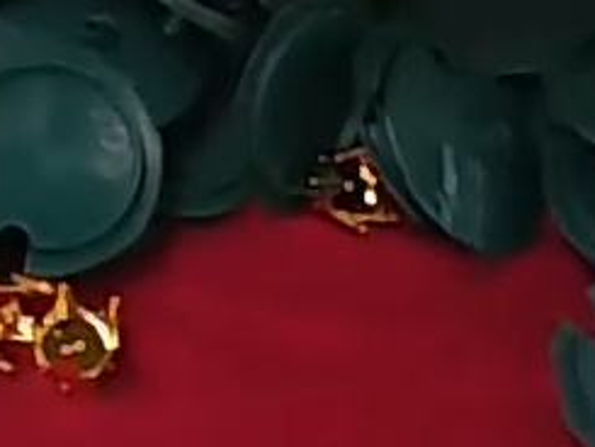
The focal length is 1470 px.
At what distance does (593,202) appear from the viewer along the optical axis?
1.647 ft

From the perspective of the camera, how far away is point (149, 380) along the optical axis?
444 mm

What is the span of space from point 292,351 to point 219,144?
0.080 m

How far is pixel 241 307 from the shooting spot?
46.2 centimetres

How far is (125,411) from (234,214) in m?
0.087

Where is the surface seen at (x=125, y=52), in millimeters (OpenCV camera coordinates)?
(-58, -57, 490)

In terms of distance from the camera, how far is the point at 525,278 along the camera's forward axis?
0.486 metres

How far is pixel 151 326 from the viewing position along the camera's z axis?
0.456 metres

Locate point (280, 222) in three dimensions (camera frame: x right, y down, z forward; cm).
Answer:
(-0.6, 0.0, 49.5)

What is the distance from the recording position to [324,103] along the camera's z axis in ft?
1.655

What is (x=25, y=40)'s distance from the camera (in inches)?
19.33

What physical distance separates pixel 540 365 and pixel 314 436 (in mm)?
74

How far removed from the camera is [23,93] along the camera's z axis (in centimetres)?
47.2

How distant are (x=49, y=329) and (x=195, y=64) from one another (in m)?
0.107

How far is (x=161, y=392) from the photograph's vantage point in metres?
0.442

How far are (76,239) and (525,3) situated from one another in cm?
20.1

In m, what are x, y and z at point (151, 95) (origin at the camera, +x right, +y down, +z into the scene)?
(-0.049, -0.042, 0.487)

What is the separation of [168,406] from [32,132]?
10.0cm
